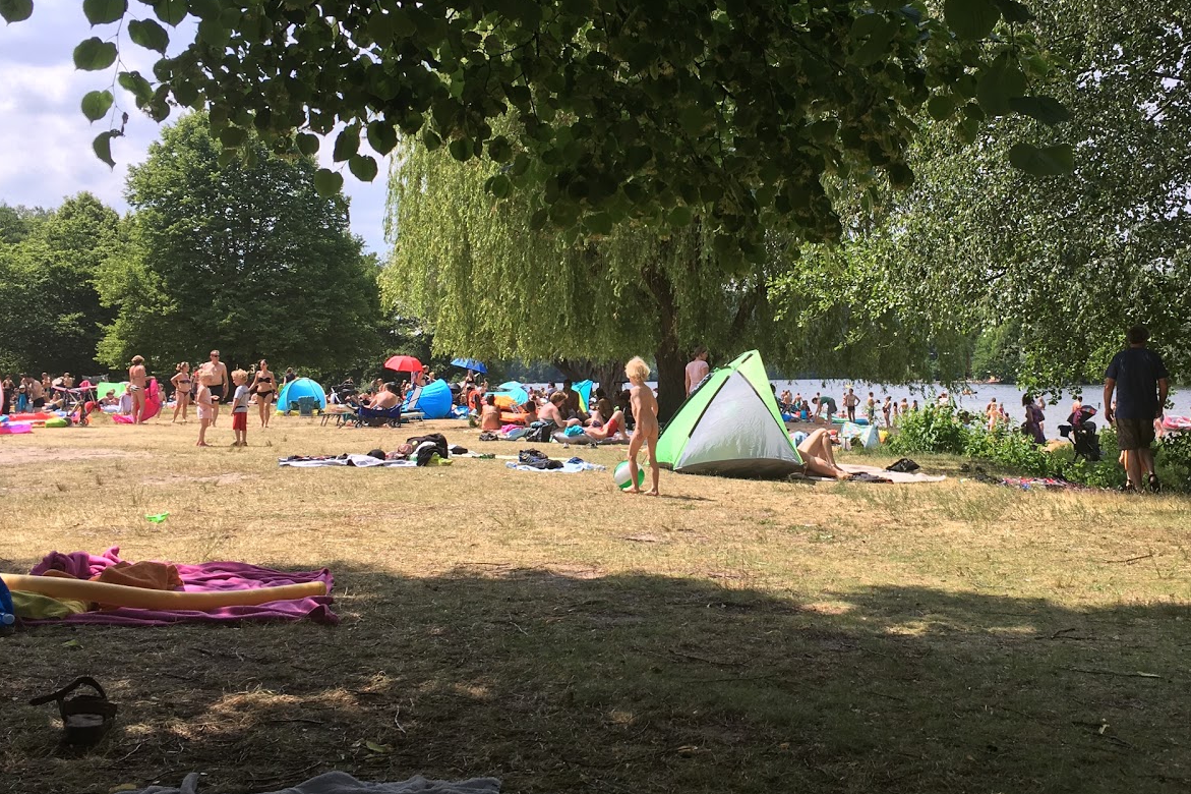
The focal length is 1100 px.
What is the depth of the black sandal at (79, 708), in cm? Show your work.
Edges: (52, 692), (97, 742)
Real size ≈ 24.6 cm
Size in pixels = √((97 − 52)² + (742 − 692)²) = 67 px
Distance from the camera = focal length × real size ÷ size in pixels = 1100 × 24.6 ÷ 67 = 403.9 cm
